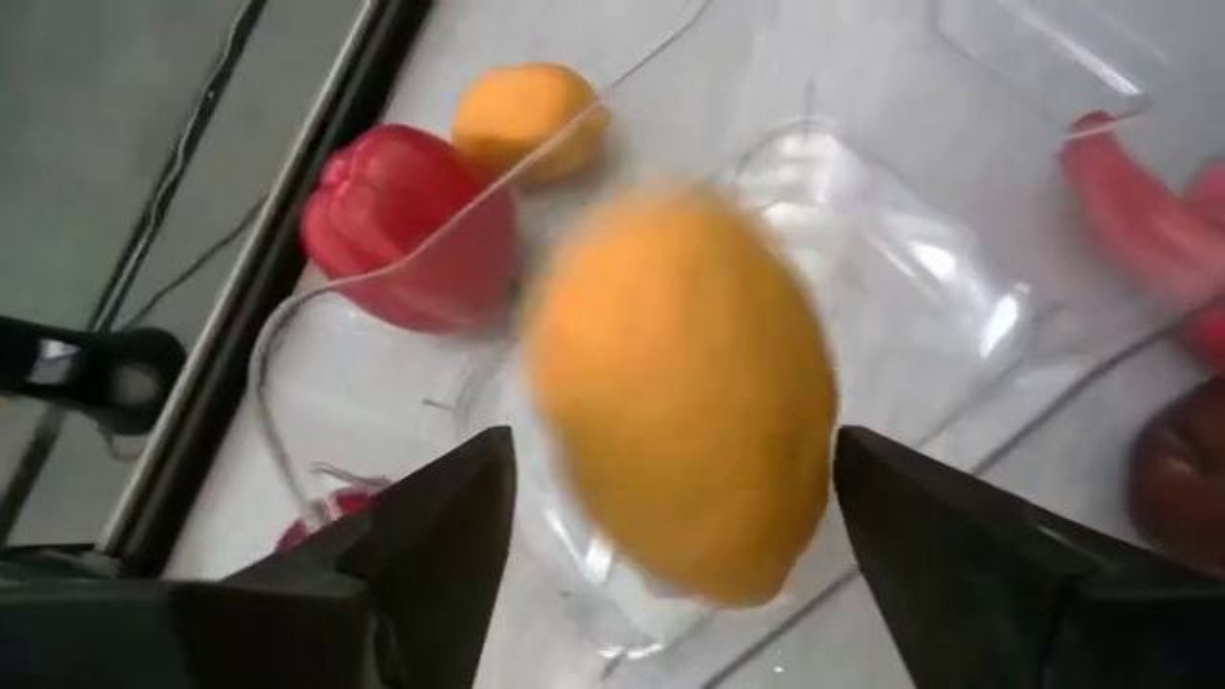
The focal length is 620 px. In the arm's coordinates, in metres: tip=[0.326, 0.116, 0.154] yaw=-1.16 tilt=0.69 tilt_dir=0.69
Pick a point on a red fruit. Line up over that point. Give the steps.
Red fruit: pixel (397, 184)
Spot straight below the gripper: (730, 511)
Error right in the picture ≈ -0.115 m
Error up in the picture ≈ 0.119 m
Picture right, in the arm's axes = (cos(yaw), sin(yaw)) = (cos(-1.16), sin(-1.16)) = (0.399, -0.917)
Picture up, in the arm's axes = (-sin(yaw), cos(yaw)) = (0.917, 0.399)
Move = error right * picture right + error up * picture up = -0.115 * (0.399, -0.917) + 0.119 * (0.917, 0.399) = (0.063, 0.153) m
Target = tip + move = (0.326, 0.116) + (0.063, 0.153) = (0.389, 0.269) m
Length of the move = sqrt(0.063^2 + 0.153^2) = 0.165 m
Lined up to begin with (within 0.02 m)? 0.165 >= 0.02, so no
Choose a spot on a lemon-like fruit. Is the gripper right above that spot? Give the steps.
Lemon-like fruit: pixel (525, 98)
Spot straight below the gripper: (730, 511)
Error right in the picture ≈ -0.077 m
Error up in the picture ≈ 0.176 m
Picture right, in the arm's axes = (cos(yaw), sin(yaw)) = (cos(-1.16), sin(-1.16)) = (0.399, -0.917)
Picture up, in the arm's axes = (-sin(yaw), cos(yaw)) = (0.917, 0.399)
Move = error right * picture right + error up * picture up = -0.077 * (0.399, -0.917) + 0.176 * (0.917, 0.399) = (0.131, 0.141) m
Target = tip + move = (0.326, 0.116) + (0.131, 0.141) = (0.457, 0.257) m
Length of the move = sqrt(0.131^2 + 0.141^2) = 0.192 m
Lined up (within 0.02 m)? 0.192 >= 0.02, so no
